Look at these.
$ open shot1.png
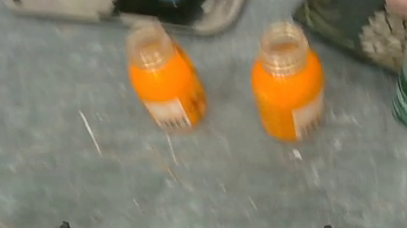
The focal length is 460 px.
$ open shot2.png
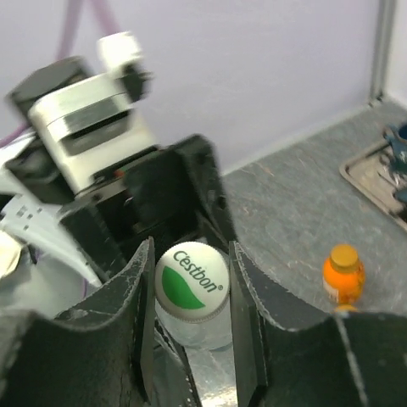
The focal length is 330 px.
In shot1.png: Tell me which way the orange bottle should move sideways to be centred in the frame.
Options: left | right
left
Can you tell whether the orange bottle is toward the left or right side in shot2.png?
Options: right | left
right
